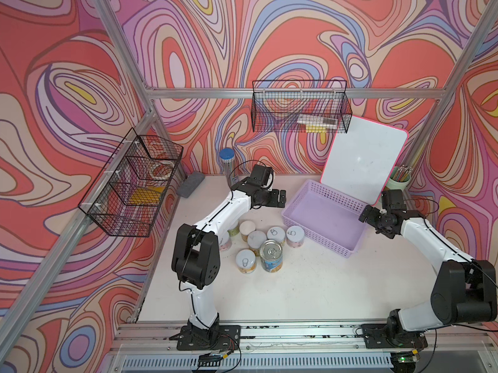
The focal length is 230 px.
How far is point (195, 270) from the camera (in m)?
0.505
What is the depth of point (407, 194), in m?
1.207
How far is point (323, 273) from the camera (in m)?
0.902
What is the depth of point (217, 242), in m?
0.496
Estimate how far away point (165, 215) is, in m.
1.094
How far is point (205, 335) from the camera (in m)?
0.638
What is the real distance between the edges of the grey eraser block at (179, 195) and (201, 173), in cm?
15.8
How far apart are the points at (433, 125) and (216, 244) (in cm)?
104.0
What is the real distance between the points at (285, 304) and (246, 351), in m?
0.191
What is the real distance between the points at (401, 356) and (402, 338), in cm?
9.5
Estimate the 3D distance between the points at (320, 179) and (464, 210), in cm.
57.2
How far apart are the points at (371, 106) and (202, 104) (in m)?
0.720
